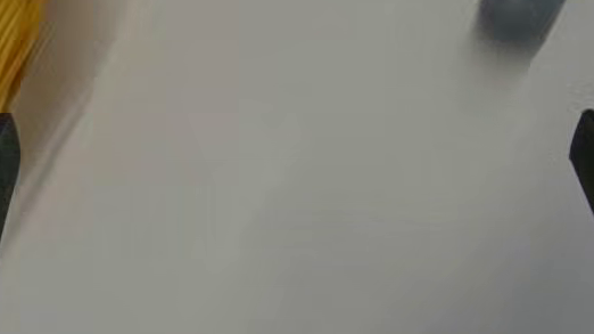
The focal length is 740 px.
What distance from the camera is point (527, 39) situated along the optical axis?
0.257 m

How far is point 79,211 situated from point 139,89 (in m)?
0.051

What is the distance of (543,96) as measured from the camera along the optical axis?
0.839 ft

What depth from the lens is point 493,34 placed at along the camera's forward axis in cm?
25.9

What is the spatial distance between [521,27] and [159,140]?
0.132m

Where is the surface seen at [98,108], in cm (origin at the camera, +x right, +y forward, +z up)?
(-7.6, 27.6, 2.2)

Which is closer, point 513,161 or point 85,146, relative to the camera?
point 513,161

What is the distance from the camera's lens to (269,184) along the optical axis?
26.4 cm

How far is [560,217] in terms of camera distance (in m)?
0.251

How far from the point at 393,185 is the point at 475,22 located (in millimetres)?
64

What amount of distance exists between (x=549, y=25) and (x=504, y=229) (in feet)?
0.226

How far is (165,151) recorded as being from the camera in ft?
0.887

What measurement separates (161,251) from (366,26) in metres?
0.110

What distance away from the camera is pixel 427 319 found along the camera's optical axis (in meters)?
0.252

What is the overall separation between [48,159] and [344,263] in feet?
0.390

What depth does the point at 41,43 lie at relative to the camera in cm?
28.1

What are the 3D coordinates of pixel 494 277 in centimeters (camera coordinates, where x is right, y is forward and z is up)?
(6.6, 25.1, -3.7)

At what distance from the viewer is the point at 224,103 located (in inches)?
10.61

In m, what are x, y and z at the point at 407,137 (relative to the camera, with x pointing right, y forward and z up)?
(0.038, 0.260, 0.010)

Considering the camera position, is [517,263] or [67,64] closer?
[517,263]
